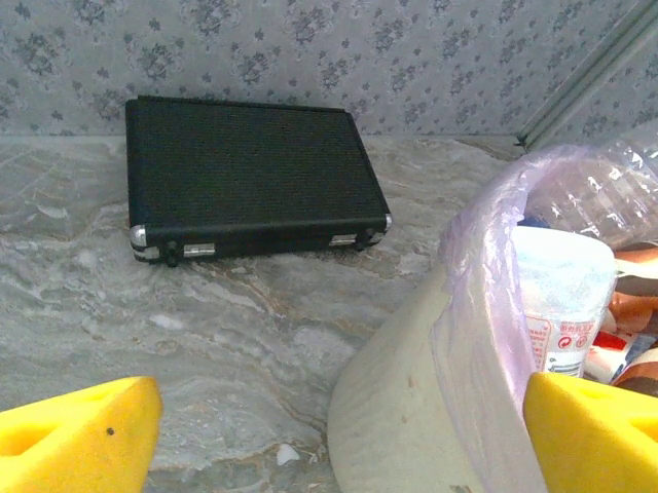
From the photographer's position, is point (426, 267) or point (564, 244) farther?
point (426, 267)

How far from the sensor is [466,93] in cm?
69.0

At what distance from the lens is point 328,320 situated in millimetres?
475

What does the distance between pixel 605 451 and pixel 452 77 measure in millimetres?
671

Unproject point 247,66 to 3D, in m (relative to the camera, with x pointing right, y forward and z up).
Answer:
(-0.111, 0.511, 0.231)

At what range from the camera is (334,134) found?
1.799ft

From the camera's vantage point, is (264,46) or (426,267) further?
(426,267)

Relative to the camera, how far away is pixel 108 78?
46.5cm

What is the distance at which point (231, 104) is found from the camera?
0.52m

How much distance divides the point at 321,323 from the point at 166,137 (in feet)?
0.91

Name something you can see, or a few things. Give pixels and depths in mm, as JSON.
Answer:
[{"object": "red-printed label", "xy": [560, 299], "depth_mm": 174}, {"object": "black case", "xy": [247, 180], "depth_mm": 463}]

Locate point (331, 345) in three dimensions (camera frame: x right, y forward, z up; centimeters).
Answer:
(-0.3, 46.0, -11.2)

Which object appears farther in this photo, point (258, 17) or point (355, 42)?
point (355, 42)

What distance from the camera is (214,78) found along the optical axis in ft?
1.68

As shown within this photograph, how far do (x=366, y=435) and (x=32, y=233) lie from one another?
39.4 cm

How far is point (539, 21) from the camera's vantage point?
59.9cm

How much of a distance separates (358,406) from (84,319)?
278 mm

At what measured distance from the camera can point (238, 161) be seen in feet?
1.55
